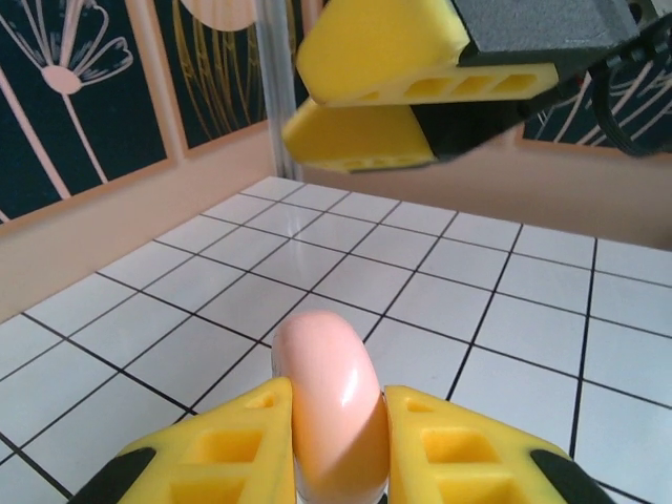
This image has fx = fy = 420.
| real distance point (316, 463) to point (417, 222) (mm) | 601 |
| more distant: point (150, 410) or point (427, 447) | point (150, 410) |
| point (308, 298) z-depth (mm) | 506 |
